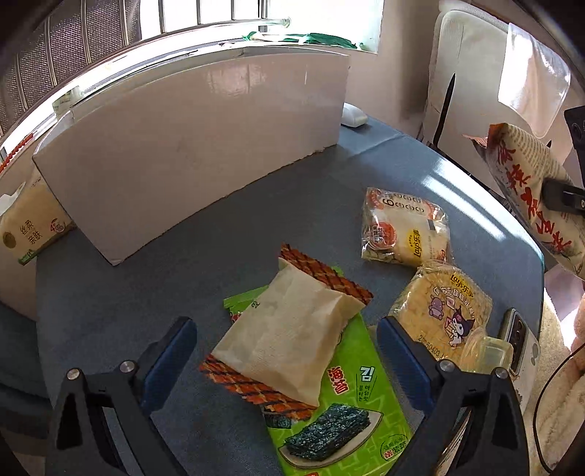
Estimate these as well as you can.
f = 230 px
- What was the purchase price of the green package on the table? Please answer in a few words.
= Cannot be determined from the photo.
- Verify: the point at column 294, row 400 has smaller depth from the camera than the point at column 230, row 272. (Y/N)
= Y
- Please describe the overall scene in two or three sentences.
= Several packaged items, including a green packet and smaller wrapped packages, lie on a dark blue-grey table. A large, pale box stands behind them, and dark gripper fingers extend into view from the bottom of the image. Another dark gripper at the right edge holds a package with red markings.
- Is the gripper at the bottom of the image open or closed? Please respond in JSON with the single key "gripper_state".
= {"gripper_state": "open"}
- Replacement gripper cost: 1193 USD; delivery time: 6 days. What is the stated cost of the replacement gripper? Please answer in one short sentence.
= The replacement gripper costs 1193 USD.
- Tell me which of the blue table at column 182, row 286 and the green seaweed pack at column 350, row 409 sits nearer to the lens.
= green seaweed pack
